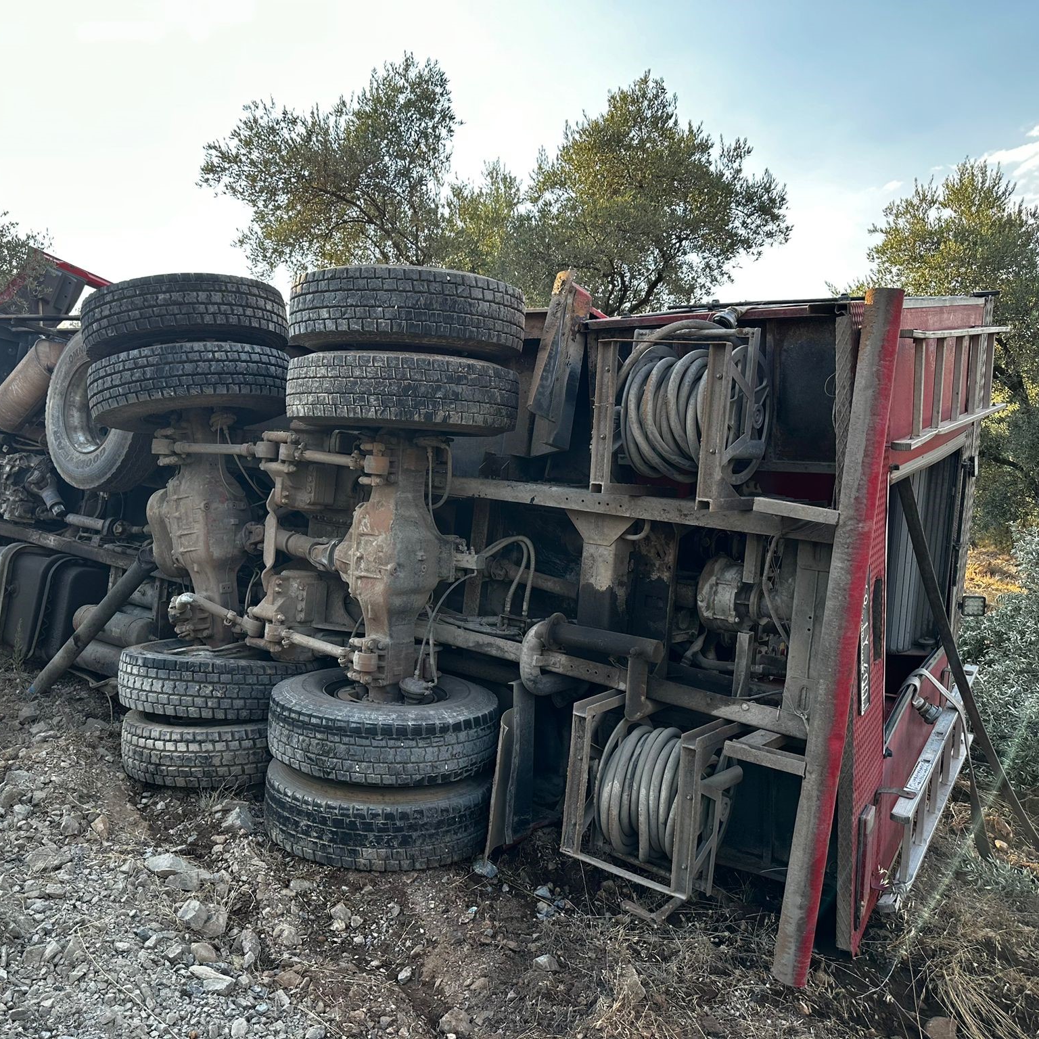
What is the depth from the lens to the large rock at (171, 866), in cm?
388.1
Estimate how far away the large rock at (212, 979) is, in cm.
314.8
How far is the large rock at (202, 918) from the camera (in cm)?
349.8
